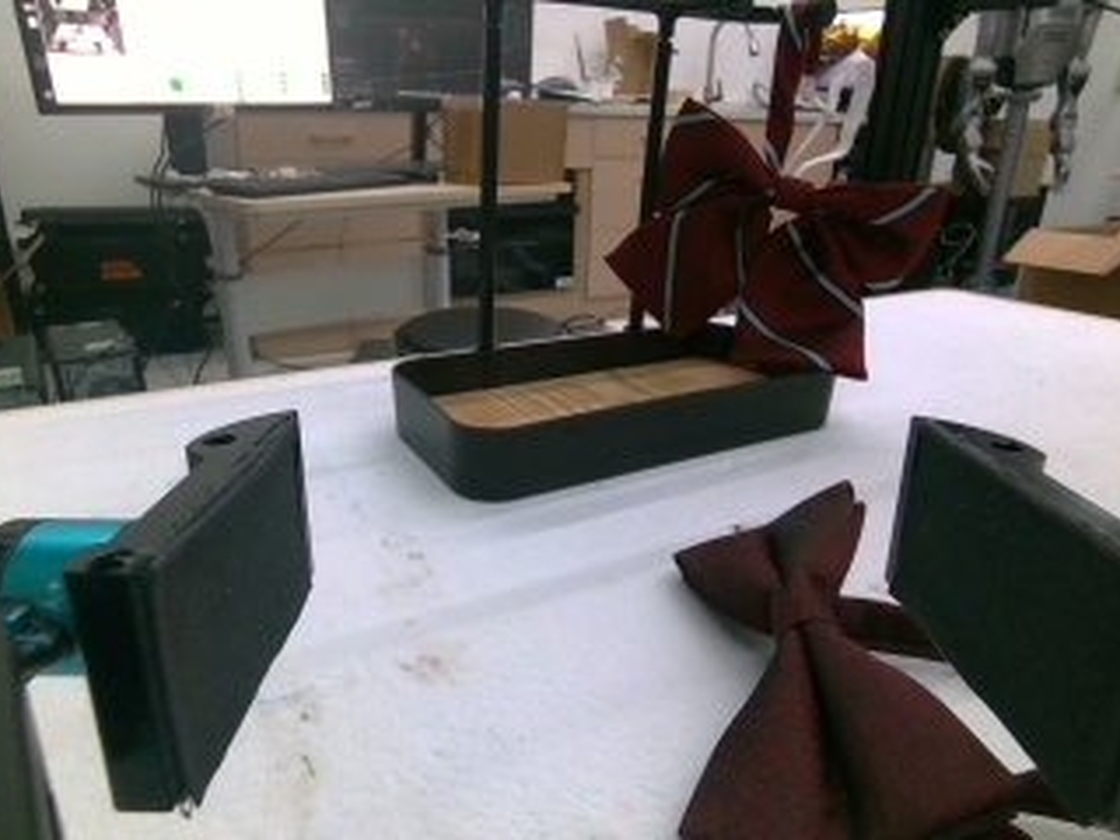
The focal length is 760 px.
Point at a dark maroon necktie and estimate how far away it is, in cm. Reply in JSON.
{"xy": [708, 253], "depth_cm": 38.3}
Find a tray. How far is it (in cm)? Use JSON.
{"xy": [491, 428], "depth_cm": 28.0}
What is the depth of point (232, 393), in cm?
40.4
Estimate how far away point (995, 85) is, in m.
3.223
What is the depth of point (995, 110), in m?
3.295
